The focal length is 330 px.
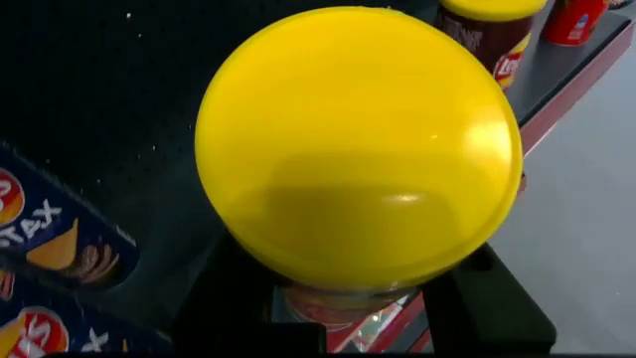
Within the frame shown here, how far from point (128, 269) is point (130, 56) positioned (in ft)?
0.752

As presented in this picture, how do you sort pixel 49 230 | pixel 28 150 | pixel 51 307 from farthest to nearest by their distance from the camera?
pixel 28 150, pixel 49 230, pixel 51 307

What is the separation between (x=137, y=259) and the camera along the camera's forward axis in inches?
14.05

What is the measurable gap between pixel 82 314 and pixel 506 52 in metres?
0.323

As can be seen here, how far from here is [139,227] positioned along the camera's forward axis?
1.277 feet

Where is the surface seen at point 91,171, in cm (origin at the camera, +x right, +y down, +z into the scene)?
(-27.0, -1.9, 38.8)

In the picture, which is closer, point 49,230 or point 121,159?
point 49,230

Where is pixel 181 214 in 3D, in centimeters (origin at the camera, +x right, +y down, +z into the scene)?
(-16.4, 3.3, 39.4)

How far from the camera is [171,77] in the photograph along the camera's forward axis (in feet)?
1.258

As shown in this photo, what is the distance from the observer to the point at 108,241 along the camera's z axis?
31.7cm

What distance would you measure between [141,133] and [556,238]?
4.912 feet

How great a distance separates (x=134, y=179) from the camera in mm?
420

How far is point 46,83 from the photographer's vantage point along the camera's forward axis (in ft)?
1.030

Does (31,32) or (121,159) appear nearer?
(31,32)

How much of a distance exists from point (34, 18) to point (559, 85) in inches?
24.25

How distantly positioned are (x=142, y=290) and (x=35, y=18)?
0.271 metres

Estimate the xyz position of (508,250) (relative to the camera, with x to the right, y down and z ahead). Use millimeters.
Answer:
(765, 248, 1275)

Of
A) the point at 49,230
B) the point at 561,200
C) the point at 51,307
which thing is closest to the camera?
the point at 51,307

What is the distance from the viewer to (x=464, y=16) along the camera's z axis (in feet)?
0.722

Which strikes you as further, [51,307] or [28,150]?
[28,150]

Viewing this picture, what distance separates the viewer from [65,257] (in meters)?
0.284

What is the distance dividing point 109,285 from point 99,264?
0.036 meters

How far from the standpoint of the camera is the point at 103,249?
312mm
